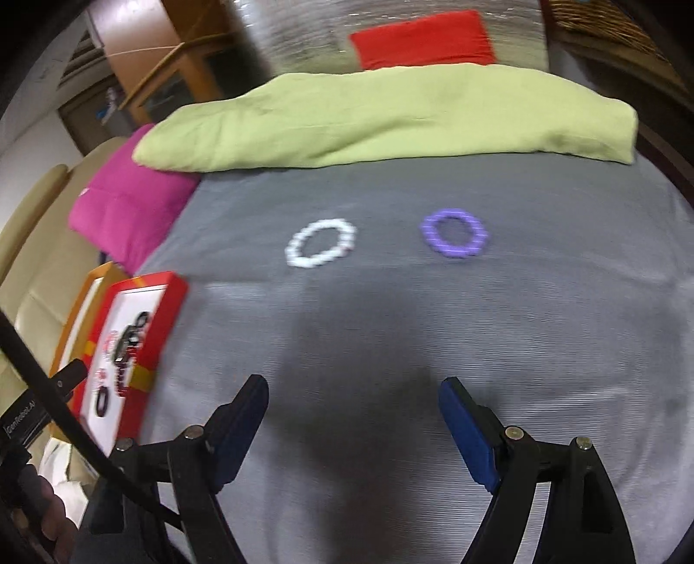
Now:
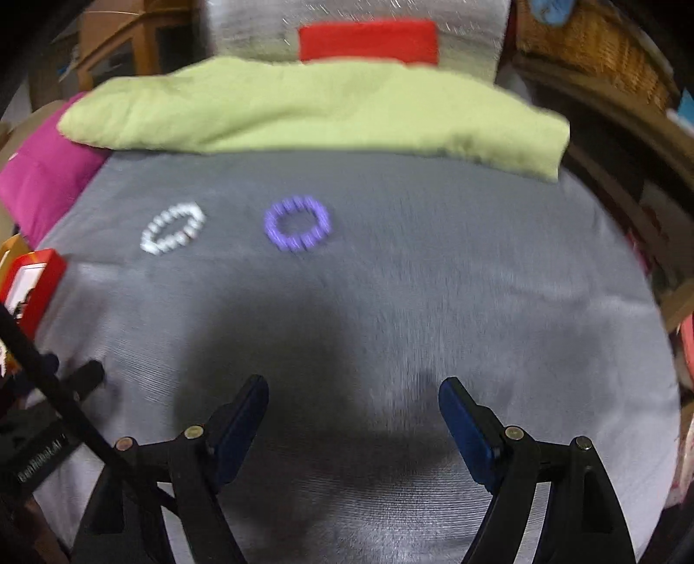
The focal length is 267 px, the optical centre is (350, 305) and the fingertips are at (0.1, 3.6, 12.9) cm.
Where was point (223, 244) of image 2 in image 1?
[386, 254]
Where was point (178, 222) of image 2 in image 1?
[323, 235]
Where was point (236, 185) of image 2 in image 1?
[372, 197]
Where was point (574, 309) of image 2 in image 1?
[666, 290]
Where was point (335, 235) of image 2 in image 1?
[493, 240]
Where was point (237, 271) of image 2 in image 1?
[414, 279]
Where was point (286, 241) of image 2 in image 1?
[451, 247]
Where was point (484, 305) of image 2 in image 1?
[607, 293]
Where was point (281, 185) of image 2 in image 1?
[418, 194]
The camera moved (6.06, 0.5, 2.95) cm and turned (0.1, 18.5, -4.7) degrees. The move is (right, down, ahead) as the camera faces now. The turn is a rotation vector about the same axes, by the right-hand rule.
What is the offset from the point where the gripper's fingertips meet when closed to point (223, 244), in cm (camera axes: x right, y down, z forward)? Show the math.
In image 1: (386, 254)
Lens distortion: too large to triangulate
Depth by eye ≈ 18.2 cm
Right of the camera ≈ -9.6 cm
Down from the camera ≈ -4.6 cm
Offset = (right, down, depth) − fingertips = (-9.6, -4.6, 18.2) − (0.1, 3.6, 12.9) = (-9.7, -8.2, 5.3) cm
If I closed now, would that point be between the fingertips? no
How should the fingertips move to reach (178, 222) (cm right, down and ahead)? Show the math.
In image 1: (323, 235)
Lens distortion: too large to triangulate
Depth by eye ≈ 20.1 cm
Right of the camera ≈ -15.9 cm
Down from the camera ≈ -7.7 cm
Offset = (right, down, depth) − fingertips = (-15.9, -7.7, 20.1) − (0.1, 3.6, 12.9) = (-16.0, -11.3, 7.2) cm
If I closed now, would that point be between the fingertips? no
